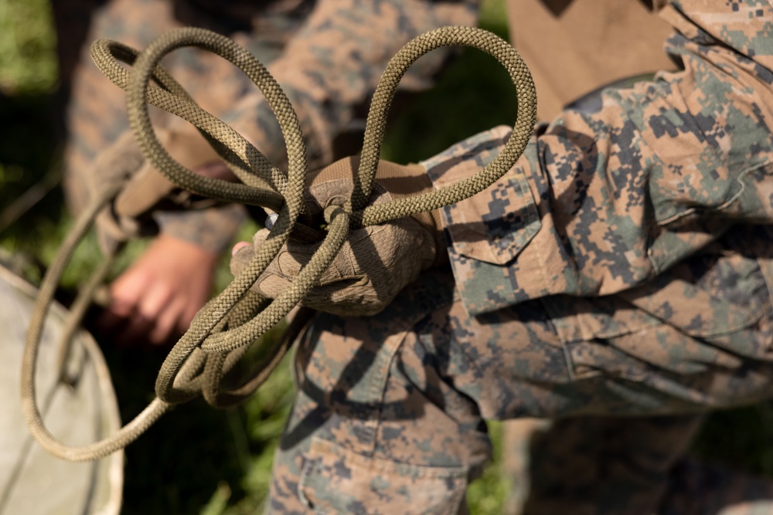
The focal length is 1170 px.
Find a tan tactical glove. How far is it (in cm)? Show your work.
Pixel: (362, 247)
Edge pixels: (259, 290), (437, 211)
Size in the image = sqrt((437 - 259)^2 + (290 - 211)^2) = 195 px
Actual size ≈ 11.5 cm
Depth = focal length * actual size / size in the image = 1170 * 11.5 / 195 = 69.0 cm
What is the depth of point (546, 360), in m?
0.764
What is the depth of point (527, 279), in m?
0.725
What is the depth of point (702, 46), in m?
0.743
